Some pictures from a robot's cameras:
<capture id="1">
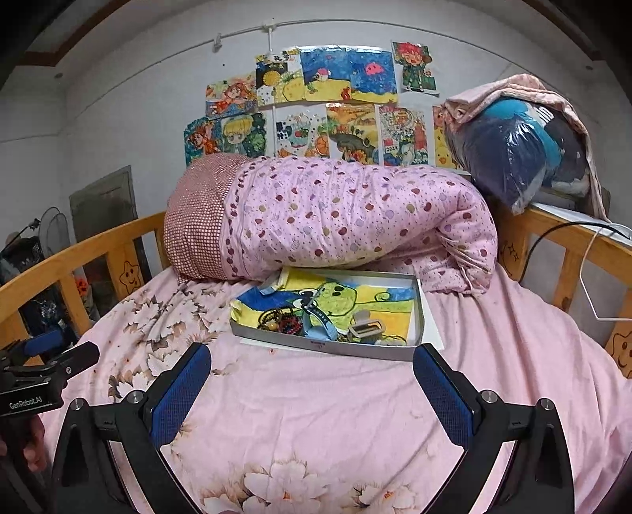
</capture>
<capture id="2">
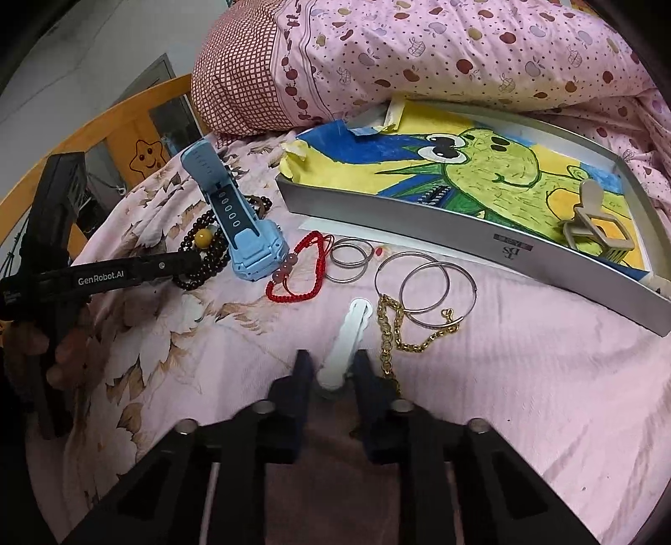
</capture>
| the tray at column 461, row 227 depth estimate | 12.8cm. |
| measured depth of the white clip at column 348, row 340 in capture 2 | 12.4cm. |
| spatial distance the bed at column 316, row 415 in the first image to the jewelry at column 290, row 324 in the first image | 21.5cm. |
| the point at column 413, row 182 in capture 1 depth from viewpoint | 50.2cm. |
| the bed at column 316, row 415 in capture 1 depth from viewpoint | 27.4cm. |
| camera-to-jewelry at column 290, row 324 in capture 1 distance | 46.6cm. |
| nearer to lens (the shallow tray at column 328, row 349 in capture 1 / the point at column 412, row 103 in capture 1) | The shallow tray at column 328, row 349 in capture 1. |
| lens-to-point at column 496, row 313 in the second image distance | 11.6cm. |
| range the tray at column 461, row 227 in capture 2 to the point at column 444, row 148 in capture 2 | 17.0cm. |
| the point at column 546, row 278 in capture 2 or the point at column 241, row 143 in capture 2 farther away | The point at column 241, row 143 in capture 2. |
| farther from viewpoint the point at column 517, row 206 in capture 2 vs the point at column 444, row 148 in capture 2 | The point at column 444, row 148 in capture 2. |
